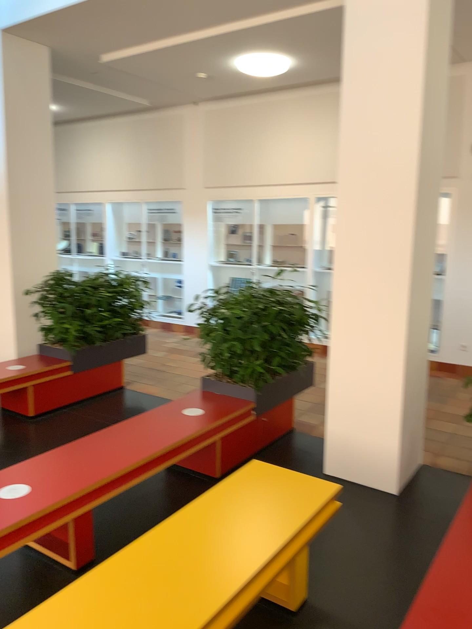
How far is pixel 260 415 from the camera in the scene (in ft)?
12.8

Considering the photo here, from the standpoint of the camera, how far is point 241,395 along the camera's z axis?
391 cm

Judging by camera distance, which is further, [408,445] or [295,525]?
[408,445]

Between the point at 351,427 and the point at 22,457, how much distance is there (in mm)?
2484

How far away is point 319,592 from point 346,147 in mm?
2500

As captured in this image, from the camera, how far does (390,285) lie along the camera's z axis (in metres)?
3.26

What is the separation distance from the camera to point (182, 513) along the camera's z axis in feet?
7.41

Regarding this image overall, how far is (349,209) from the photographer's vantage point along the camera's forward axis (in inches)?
130

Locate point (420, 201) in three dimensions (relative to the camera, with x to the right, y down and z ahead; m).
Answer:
(1.13, -0.65, 3.18)

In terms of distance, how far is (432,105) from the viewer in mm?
3172

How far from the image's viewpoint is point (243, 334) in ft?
12.4

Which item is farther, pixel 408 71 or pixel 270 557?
pixel 408 71

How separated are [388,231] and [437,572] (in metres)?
1.95

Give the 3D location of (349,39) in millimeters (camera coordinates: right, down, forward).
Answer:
(699, -1644, 3205)

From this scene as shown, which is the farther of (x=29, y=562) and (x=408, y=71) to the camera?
(x=408, y=71)

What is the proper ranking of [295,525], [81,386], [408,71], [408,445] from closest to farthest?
[295,525]
[408,71]
[408,445]
[81,386]

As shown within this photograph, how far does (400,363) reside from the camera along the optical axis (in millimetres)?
3303

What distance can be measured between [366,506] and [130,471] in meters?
1.49

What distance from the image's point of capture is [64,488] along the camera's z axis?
247 centimetres

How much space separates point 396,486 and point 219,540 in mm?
1741

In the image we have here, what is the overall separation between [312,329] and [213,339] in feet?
3.04

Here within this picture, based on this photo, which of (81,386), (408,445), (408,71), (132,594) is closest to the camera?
(132,594)

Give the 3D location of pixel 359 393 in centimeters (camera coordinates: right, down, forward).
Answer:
(81, 56, 344)
